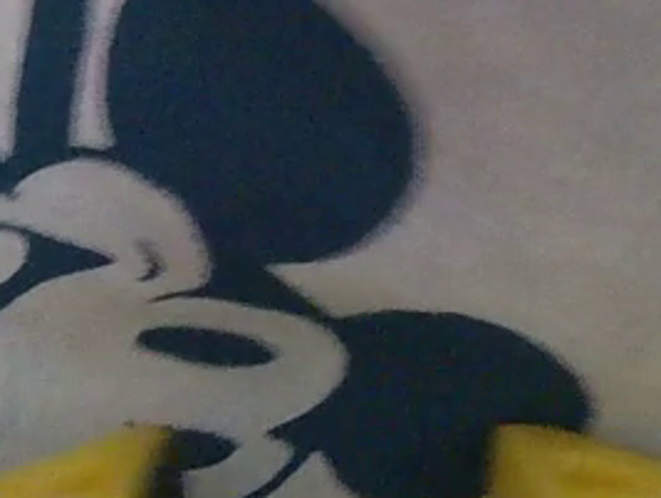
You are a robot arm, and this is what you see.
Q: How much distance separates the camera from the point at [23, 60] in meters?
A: 0.079
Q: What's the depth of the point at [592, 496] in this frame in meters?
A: 0.078
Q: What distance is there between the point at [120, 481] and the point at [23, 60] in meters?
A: 0.035
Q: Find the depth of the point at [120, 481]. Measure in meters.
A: 0.082
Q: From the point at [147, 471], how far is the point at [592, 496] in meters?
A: 0.037
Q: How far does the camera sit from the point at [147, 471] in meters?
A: 0.087
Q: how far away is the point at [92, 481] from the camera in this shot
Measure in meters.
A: 0.082
